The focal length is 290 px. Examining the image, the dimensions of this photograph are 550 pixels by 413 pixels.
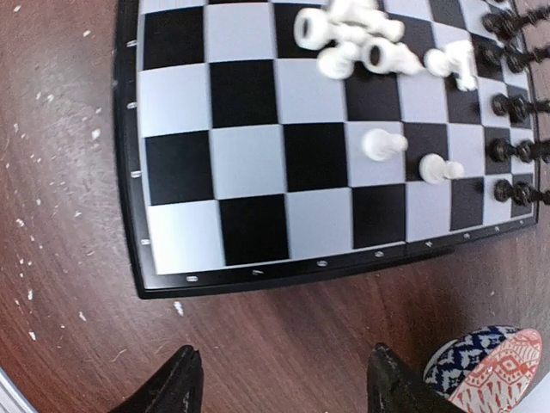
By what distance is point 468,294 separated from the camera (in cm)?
18.2

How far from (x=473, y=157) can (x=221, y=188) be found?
14.6cm

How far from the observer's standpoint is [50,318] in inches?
5.35

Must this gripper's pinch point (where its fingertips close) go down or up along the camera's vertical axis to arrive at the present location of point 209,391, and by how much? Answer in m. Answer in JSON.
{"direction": "down", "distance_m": 0.067}

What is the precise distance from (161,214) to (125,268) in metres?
0.045

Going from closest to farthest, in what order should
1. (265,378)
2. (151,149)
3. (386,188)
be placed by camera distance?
(151,149) → (386,188) → (265,378)

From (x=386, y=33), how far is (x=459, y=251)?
5.80 inches

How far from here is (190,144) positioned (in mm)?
124

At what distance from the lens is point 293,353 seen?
0.163m

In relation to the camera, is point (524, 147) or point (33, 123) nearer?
point (33, 123)

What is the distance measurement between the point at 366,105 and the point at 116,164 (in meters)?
0.123

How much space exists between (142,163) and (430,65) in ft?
0.514

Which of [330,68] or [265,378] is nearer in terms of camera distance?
[330,68]

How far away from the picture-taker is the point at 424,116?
14.0 centimetres

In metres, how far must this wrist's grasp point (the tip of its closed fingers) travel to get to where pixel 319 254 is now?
0.059

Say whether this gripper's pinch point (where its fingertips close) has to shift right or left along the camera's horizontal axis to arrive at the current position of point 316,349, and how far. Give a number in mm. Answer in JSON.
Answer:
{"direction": "right", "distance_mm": 22}

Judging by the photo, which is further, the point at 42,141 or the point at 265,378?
the point at 265,378

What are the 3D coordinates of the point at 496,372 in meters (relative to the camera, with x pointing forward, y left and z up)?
(0.114, -0.122, -0.095)

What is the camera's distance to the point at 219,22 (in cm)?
11.7

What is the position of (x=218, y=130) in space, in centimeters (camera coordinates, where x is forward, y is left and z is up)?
(12.5, 2.7, 3.3)

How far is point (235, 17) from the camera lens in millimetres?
118

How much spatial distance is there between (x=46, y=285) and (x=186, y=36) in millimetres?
162

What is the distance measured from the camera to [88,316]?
0.460 feet

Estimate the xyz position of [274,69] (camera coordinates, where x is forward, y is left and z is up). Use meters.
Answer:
(0.125, 0.002, 0.062)

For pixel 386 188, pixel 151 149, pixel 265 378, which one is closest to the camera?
pixel 151 149

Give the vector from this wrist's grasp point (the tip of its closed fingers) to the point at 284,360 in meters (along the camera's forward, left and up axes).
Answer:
(0.071, -0.001, -0.041)

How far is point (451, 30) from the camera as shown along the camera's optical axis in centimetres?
13.6
